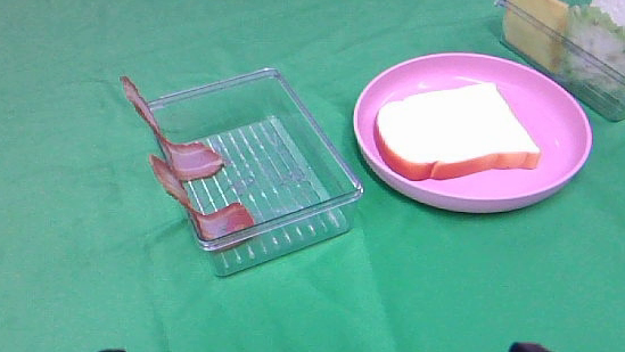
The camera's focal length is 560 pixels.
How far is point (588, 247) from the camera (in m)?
0.45
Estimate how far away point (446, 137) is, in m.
0.51
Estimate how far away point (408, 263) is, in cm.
44.8
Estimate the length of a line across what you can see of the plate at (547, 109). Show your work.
Real size ≈ 20.8 cm
Edges: (354, 122), (591, 143)
Size in pixels = √((591 − 354)² + (143 − 122)²) = 238 px
